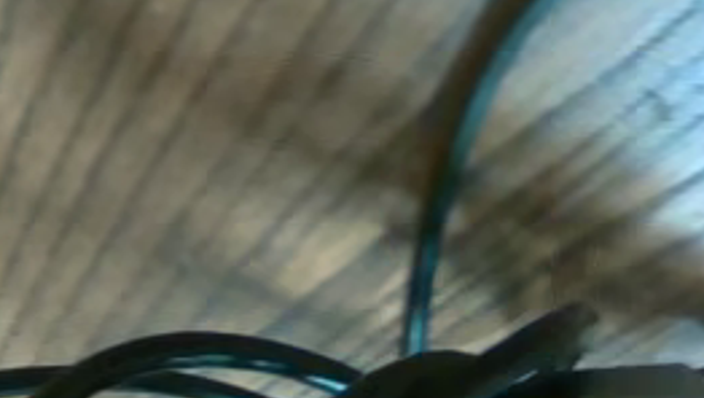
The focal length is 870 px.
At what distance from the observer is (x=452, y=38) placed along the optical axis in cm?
12.3

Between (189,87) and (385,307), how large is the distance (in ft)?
0.178

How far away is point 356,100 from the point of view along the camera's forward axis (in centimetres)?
13.1

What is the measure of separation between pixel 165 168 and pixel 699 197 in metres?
0.081

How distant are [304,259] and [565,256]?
42mm

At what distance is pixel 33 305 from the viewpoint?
167mm

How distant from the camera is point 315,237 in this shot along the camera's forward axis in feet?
0.488

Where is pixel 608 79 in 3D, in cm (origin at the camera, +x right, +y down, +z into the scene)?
(3.4, -1.6, 12.6)

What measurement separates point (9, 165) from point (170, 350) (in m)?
0.043

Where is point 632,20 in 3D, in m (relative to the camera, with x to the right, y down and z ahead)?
(0.035, -0.023, 0.120)

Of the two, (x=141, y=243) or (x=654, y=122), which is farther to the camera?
(x=141, y=243)

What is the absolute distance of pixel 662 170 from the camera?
0.441 feet

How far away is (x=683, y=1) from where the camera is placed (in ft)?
0.386

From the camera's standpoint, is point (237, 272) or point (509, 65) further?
point (237, 272)

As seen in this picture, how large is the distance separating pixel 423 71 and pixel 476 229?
0.101 ft

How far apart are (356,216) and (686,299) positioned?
54 mm

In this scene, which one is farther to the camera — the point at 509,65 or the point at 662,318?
the point at 662,318

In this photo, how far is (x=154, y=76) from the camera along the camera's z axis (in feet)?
0.427

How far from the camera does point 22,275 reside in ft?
0.532

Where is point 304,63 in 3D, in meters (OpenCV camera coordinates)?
(-0.007, -0.020, 0.127)

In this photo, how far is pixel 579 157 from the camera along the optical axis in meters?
0.134
